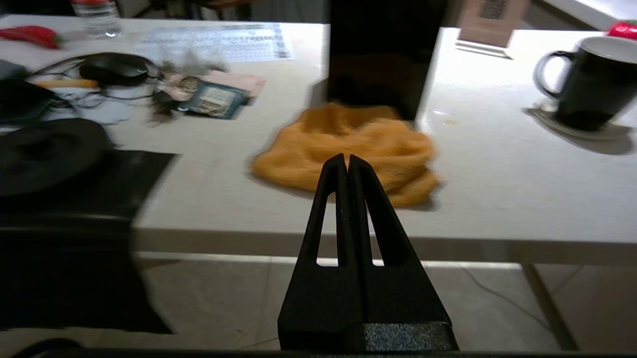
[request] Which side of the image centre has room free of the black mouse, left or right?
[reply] Right.
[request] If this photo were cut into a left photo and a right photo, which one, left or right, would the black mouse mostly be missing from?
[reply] Right.
